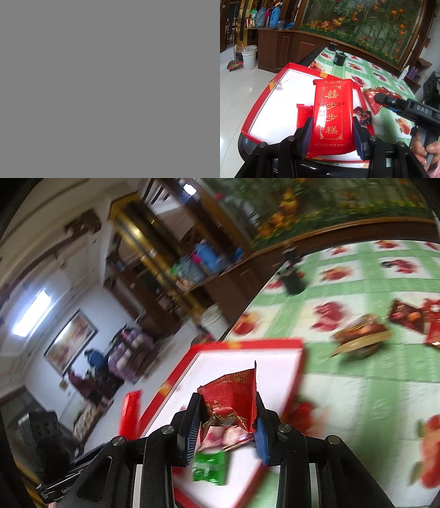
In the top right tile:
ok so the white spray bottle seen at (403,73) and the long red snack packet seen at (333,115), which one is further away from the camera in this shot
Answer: white spray bottle
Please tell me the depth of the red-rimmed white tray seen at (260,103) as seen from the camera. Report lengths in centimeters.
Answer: 16.5
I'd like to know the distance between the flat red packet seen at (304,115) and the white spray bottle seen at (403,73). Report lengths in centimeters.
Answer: 91.4
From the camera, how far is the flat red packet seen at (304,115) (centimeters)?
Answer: 19.0
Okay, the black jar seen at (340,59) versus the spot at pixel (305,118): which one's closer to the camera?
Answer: spot at pixel (305,118)
